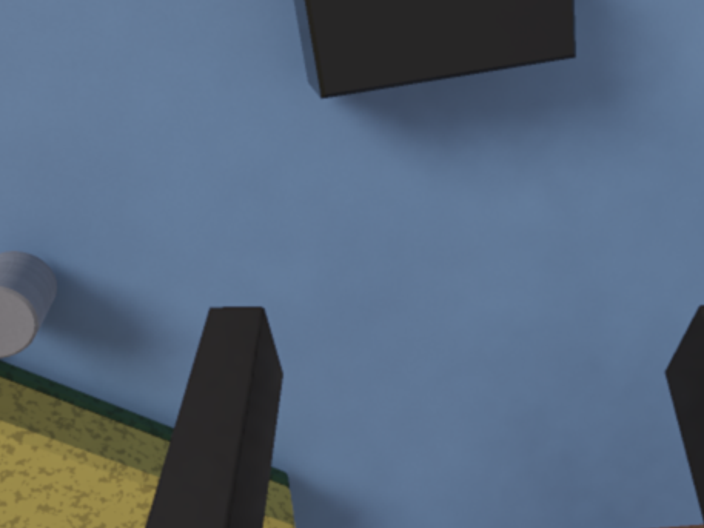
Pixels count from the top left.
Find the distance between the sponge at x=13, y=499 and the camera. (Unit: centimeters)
17.7 centimeters or so.
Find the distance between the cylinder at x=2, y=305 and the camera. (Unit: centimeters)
16.3 centimeters or so.
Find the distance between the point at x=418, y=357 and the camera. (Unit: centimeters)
21.2 centimeters or so.
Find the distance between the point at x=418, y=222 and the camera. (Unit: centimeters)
19.6 centimeters or so.
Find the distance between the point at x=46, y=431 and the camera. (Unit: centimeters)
17.6 centimeters or so.
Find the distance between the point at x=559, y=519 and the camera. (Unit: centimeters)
24.8 centimeters or so.
